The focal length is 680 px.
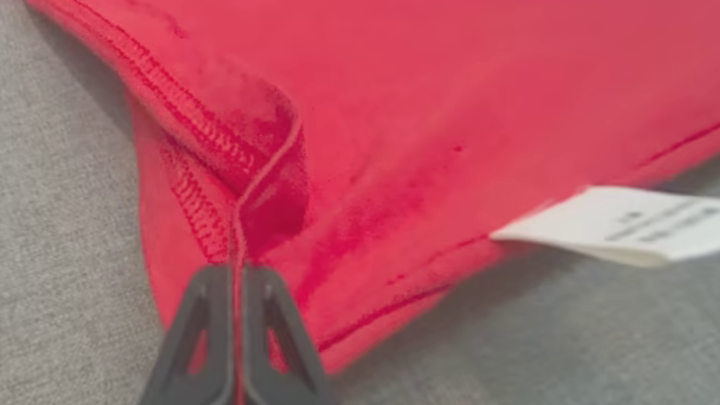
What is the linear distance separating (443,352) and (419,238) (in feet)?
0.088

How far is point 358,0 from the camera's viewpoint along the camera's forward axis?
0.681ft

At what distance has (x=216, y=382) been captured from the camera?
78mm

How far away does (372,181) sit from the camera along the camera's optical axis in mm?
153

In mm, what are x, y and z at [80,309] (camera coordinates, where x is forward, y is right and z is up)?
(142, -61, -23)

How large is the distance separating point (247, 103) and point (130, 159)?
3.9cm

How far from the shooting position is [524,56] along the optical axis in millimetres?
194

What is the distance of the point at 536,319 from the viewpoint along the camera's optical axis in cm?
16.0

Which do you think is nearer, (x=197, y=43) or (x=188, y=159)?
(x=188, y=159)

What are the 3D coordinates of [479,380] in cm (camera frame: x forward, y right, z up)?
(14.9, 2.5, -3.8)

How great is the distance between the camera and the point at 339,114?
174mm

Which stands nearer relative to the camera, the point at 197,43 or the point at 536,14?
the point at 197,43

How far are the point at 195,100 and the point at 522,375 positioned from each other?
0.310 feet

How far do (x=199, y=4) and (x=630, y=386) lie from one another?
0.487 ft

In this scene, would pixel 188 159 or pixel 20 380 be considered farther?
pixel 188 159

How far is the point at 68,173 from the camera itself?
166 millimetres

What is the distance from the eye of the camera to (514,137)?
0.172 m

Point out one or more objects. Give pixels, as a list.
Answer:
- white care label (637, 223)
